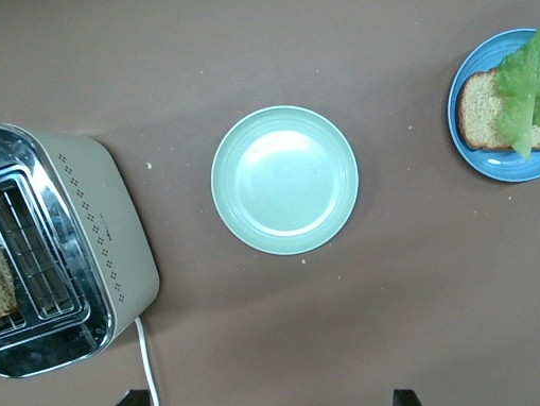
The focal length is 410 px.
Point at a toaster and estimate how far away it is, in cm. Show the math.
Pixel: (47, 196)
Endpoints: (54, 133), (61, 367)
Size in the image = √((61 − 54)² + (367 − 133)²) = 234 px
Real size ≈ 24.6 cm
Depth = focal length × real size ÷ size in the image = 410 × 24.6 ÷ 234 = 43.1 cm
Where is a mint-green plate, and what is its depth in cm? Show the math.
Pixel: (285, 180)
Endpoints: (284, 106), (284, 254)
Size in the image = 254 − 106 = 148 px
Real size ≈ 19.9 cm
Depth = focal length × real size ÷ size in the image = 410 × 19.9 ÷ 148 = 55.1 cm
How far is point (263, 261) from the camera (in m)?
0.60
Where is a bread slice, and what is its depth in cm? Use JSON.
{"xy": [478, 105], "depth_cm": 55.0}
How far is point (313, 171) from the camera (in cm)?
57.0
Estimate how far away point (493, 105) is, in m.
0.55
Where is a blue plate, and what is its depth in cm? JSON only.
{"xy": [504, 166], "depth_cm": 57.4}
